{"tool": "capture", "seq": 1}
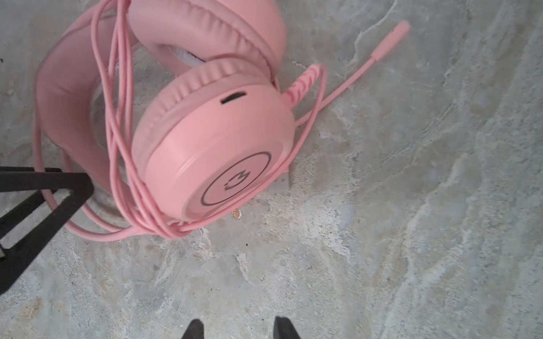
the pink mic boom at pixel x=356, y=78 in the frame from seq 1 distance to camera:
21 cm.
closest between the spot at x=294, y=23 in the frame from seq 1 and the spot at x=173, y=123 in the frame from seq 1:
The spot at x=173, y=123 in the frame from seq 1.
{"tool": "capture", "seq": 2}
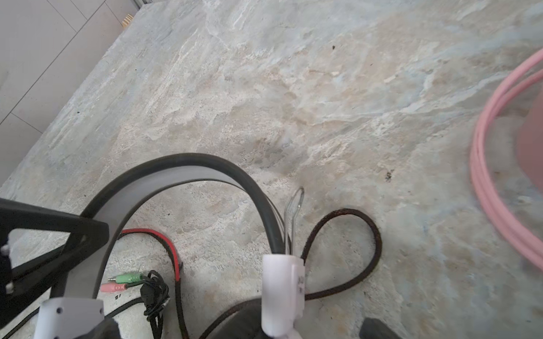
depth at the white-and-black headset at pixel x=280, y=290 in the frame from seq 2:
10 cm.
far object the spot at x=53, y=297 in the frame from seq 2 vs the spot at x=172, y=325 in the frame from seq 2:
The spot at x=172, y=325 in the frame from seq 2.
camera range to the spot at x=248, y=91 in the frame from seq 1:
12 cm.
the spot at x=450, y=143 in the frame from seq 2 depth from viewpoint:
22 cm.
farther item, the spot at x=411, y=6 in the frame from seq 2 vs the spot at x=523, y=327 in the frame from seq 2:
The spot at x=411, y=6 in the frame from seq 2.
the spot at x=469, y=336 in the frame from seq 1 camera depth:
18 cm.
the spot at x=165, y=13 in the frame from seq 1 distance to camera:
12 cm.
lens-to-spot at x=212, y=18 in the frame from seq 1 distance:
12 cm.
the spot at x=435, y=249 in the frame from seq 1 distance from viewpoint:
19 cm.
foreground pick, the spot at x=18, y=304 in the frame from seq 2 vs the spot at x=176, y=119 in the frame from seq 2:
The spot at x=18, y=304 in the frame from seq 2.
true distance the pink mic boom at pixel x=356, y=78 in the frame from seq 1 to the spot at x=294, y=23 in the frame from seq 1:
7 cm.
